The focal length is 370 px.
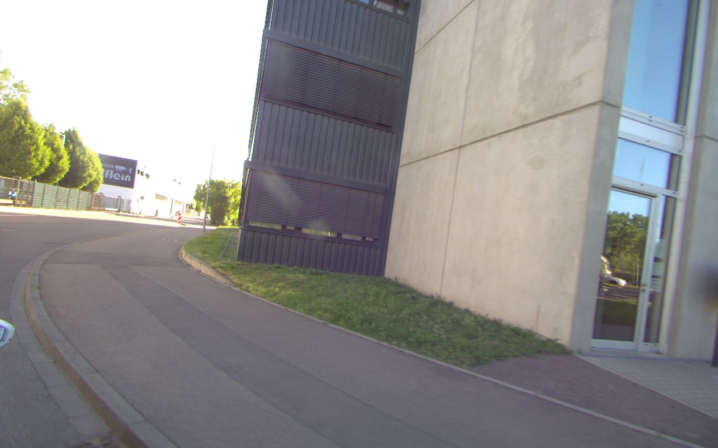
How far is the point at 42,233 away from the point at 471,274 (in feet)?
52.4

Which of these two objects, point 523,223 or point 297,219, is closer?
point 523,223

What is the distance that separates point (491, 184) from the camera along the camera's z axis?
7.25 m

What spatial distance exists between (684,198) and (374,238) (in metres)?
7.41

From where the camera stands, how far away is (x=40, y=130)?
29.8m

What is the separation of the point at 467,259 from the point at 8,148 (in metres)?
35.3

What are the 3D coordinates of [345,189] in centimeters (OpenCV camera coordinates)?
(-45, -130, 1111)

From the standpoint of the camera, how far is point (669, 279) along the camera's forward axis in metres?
6.08

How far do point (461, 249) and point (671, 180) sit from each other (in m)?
3.72

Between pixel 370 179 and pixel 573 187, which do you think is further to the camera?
pixel 370 179

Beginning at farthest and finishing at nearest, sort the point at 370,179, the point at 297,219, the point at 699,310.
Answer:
1. the point at 370,179
2. the point at 297,219
3. the point at 699,310

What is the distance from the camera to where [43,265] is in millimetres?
7748

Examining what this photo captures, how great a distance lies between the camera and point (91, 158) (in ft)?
128

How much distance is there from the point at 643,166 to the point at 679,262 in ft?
7.24

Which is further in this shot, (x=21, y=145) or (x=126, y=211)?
(x=126, y=211)

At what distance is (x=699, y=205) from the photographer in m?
5.92

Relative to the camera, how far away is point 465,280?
302 inches

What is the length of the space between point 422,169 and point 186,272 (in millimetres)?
6571

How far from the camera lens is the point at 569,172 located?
5.57 metres

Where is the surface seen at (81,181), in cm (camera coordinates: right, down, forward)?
(-2879, -524, 3809)

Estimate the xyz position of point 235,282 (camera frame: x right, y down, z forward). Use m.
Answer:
(-2.74, 1.01, 8.04)

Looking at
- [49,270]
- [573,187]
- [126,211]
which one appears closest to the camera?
[573,187]

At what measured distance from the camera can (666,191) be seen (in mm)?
7239
